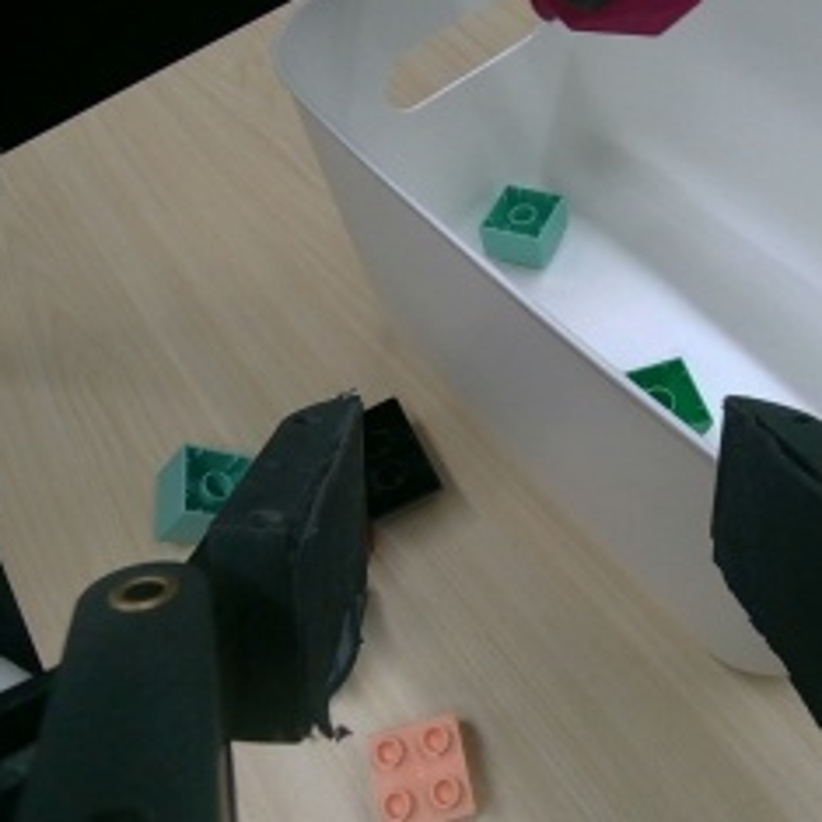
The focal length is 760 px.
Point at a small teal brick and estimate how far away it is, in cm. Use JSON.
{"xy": [201, 477], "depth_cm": 31.6}
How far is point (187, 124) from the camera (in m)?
0.47
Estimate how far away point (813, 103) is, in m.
0.30
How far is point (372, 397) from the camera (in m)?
0.35
